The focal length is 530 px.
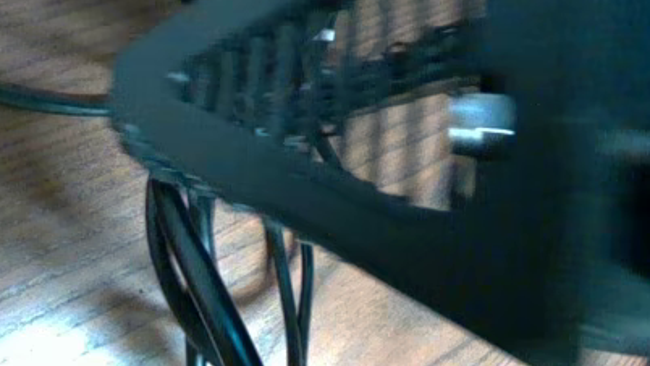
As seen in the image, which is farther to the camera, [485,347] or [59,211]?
[485,347]

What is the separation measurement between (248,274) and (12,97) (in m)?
0.090

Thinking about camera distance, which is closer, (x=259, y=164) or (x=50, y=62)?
(x=259, y=164)

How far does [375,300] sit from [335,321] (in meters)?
0.022

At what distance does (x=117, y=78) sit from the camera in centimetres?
8.5

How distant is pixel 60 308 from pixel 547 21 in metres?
0.142

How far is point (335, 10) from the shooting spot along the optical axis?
78mm

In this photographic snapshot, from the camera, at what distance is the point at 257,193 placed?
0.069 metres

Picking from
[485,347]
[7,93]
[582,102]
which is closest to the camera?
[582,102]

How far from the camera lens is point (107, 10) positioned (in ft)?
0.513

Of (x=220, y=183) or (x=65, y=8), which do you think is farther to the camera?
(x=65, y=8)

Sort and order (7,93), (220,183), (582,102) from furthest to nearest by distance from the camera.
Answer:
1. (7,93)
2. (220,183)
3. (582,102)

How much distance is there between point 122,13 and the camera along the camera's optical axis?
0.520ft

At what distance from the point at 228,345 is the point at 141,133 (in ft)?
0.118

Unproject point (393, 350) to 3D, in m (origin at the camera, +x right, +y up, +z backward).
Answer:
(0.028, -0.070, -0.218)

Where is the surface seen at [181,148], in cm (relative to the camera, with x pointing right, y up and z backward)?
(-2.1, 0.5, -7.7)

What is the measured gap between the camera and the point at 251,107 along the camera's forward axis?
81mm

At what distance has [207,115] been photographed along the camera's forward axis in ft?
0.252

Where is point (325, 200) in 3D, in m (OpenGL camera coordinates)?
(0.000, -0.002, -0.064)

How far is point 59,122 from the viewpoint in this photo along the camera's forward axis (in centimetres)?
14.6

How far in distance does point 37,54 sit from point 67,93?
1.3cm

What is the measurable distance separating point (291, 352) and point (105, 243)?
0.075m

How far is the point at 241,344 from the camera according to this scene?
8.1 cm
